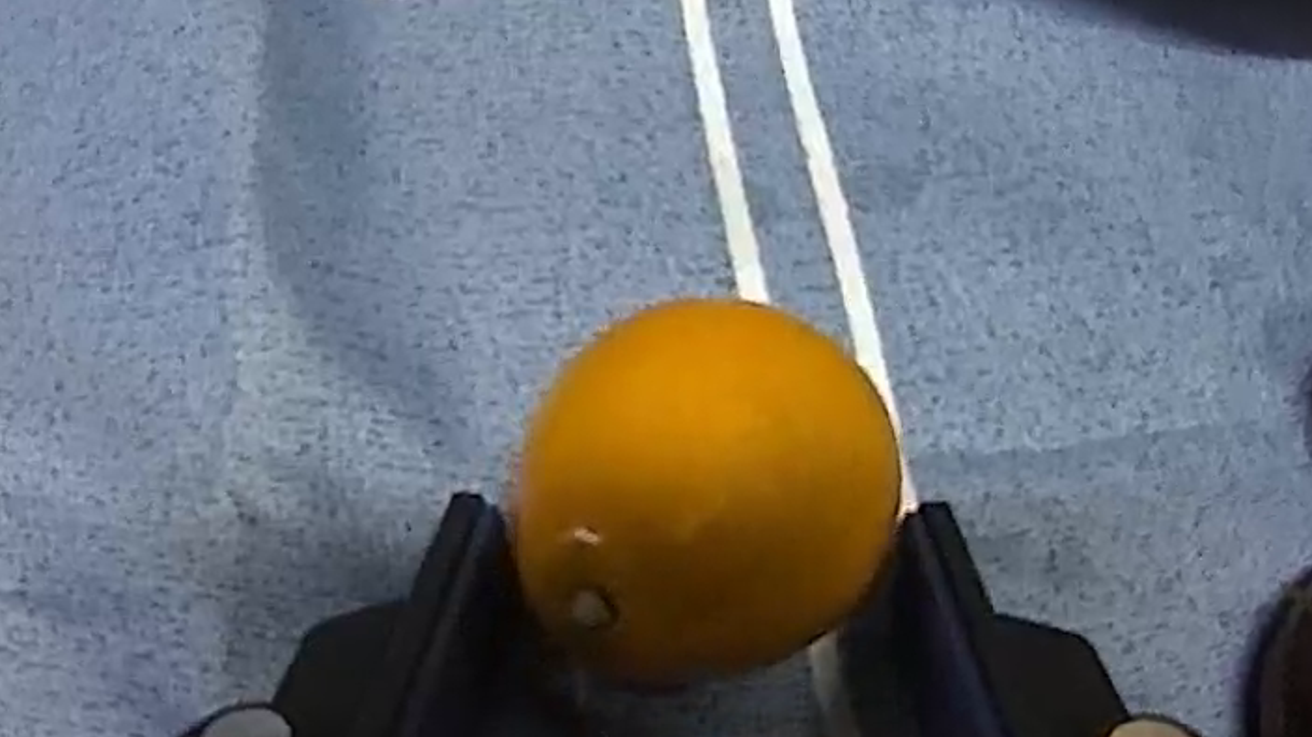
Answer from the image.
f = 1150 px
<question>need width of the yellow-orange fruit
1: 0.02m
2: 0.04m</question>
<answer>2</answer>
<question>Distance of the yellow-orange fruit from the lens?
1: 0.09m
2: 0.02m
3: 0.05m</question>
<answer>1</answer>
